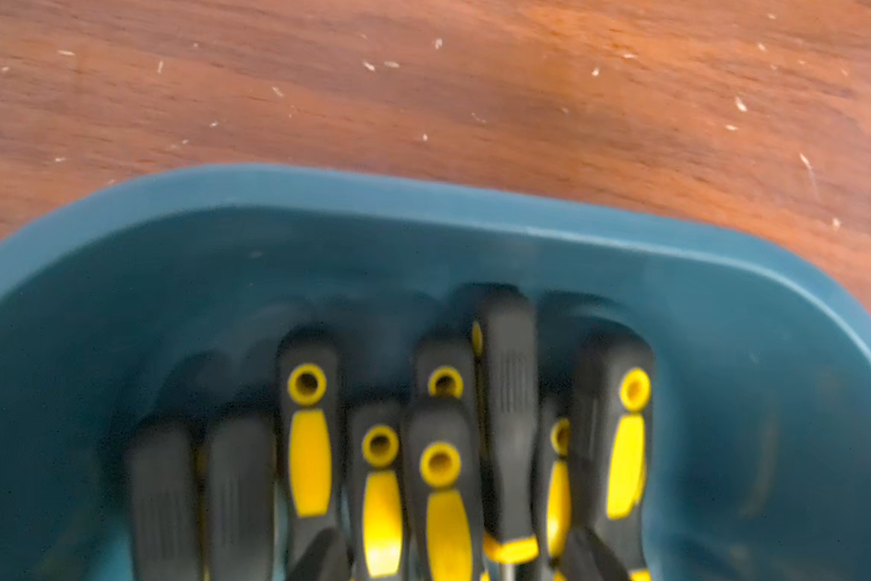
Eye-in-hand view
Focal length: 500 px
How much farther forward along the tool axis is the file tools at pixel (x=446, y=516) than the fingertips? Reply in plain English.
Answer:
The forward distance from the fingertips along the gripper's axis to the file tools at pixel (x=446, y=516) is 1.2 cm.
